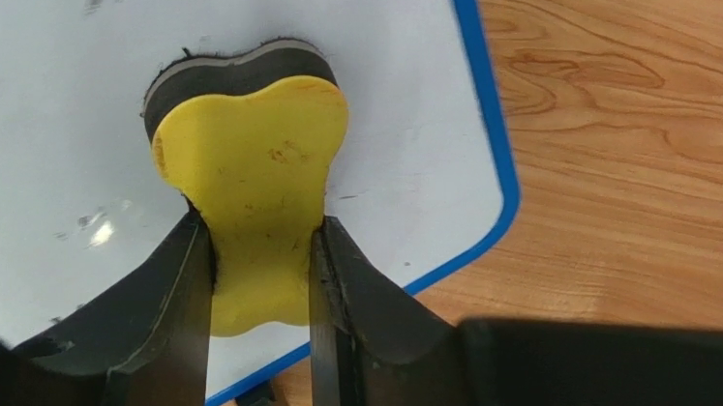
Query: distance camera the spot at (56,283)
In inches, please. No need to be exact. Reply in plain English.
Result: Roughly 6 inches from the viewpoint.
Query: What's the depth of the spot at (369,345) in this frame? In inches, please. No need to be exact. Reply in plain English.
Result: Around 3 inches.
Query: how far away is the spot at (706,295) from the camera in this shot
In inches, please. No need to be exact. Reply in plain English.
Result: It's 10 inches away.
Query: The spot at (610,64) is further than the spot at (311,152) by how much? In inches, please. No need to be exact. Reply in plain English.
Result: The spot at (610,64) is farther by 4 inches.
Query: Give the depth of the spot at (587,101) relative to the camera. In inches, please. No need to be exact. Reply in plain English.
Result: It's 9 inches away.
